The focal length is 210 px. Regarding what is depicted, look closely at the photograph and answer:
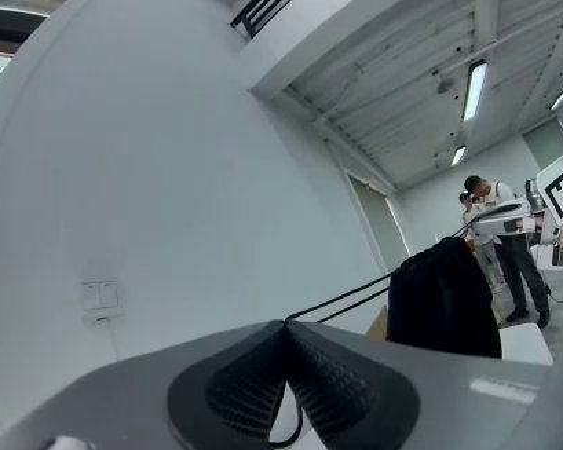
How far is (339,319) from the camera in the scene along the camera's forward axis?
0.987m

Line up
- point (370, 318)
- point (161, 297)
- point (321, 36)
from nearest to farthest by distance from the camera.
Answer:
point (161, 297)
point (321, 36)
point (370, 318)

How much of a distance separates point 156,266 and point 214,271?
0.171 m

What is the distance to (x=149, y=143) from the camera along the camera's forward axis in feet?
1.879

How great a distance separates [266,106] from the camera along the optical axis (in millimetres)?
1355

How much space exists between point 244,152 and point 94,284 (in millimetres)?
796

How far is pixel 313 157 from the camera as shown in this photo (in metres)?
1.624

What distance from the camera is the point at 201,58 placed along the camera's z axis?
3.220 feet

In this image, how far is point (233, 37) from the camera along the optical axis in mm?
1501

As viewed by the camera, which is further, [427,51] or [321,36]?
[427,51]

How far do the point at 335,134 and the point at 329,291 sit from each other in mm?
1787

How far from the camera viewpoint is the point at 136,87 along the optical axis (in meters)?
0.589

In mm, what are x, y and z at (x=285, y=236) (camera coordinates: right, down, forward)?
(18, 50, 928)

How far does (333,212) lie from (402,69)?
1.676 meters

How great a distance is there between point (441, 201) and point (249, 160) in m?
5.468

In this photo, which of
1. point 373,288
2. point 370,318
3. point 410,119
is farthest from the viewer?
point 410,119

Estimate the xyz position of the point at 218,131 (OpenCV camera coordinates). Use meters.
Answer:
(-0.283, -0.419, 0.853)

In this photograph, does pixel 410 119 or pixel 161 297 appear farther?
pixel 410 119

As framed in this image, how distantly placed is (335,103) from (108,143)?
6.790ft

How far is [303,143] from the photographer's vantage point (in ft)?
5.223

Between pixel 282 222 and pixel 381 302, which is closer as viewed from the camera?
pixel 282 222

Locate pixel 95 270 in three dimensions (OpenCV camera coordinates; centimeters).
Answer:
(-41.0, 10.4, 36.1)

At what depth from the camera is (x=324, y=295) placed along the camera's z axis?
0.975m
